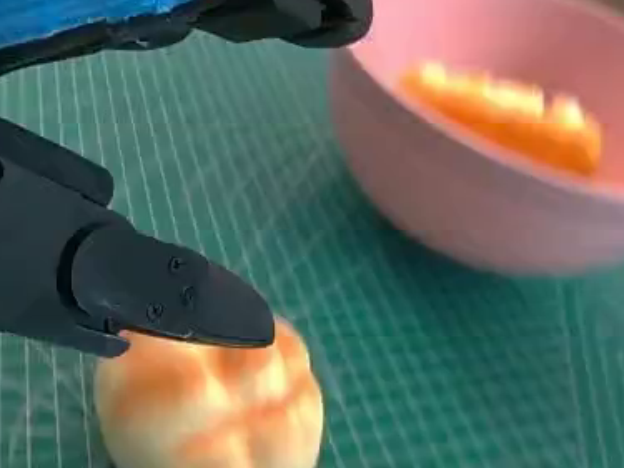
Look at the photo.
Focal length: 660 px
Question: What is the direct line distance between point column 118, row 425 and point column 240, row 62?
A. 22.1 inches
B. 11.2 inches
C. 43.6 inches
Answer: B.

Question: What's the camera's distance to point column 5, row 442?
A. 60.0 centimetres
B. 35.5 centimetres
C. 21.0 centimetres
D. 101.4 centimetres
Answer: C.

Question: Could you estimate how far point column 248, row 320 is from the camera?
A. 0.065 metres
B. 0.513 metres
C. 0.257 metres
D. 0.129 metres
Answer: D.

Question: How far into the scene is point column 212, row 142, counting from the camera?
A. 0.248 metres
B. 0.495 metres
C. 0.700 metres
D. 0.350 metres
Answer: D.

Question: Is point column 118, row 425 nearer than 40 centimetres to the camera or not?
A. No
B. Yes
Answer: B.

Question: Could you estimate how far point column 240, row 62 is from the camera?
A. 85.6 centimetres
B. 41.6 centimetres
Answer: B.

